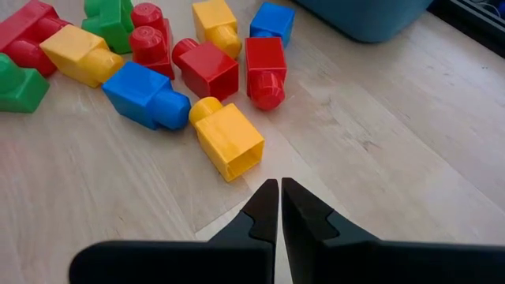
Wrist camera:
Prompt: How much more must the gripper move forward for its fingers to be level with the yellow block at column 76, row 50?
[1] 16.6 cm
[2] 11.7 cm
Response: [2] 11.7 cm

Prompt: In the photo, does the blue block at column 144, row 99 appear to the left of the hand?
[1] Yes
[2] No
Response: [1] Yes

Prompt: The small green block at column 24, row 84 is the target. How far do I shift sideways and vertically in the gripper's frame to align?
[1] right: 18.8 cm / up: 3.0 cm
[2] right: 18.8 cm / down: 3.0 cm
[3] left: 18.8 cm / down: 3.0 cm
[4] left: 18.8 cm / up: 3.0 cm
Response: [4] left: 18.8 cm / up: 3.0 cm

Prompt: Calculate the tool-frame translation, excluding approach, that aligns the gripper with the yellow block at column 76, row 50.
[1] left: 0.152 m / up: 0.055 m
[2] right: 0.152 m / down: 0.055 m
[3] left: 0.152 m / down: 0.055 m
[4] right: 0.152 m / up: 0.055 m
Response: [1] left: 0.152 m / up: 0.055 m

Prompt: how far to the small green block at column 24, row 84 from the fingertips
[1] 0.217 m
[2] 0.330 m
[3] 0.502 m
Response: [1] 0.217 m

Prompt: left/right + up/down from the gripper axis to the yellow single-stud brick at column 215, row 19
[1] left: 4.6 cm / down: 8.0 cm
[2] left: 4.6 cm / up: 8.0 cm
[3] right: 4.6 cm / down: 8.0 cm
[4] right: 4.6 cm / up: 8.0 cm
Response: [2] left: 4.6 cm / up: 8.0 cm

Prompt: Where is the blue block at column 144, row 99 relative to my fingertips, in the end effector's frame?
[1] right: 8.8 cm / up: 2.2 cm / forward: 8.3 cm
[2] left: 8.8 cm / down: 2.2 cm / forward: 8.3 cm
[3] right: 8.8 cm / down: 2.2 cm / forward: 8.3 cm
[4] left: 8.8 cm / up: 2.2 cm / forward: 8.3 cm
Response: [4] left: 8.8 cm / up: 2.2 cm / forward: 8.3 cm

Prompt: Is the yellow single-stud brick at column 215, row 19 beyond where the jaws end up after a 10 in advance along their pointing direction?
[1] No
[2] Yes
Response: [1] No

